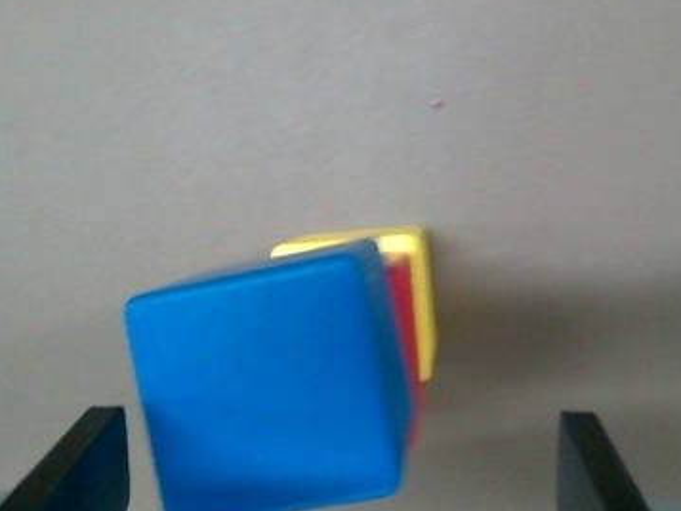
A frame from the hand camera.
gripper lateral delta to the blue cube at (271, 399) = 14 millimeters left
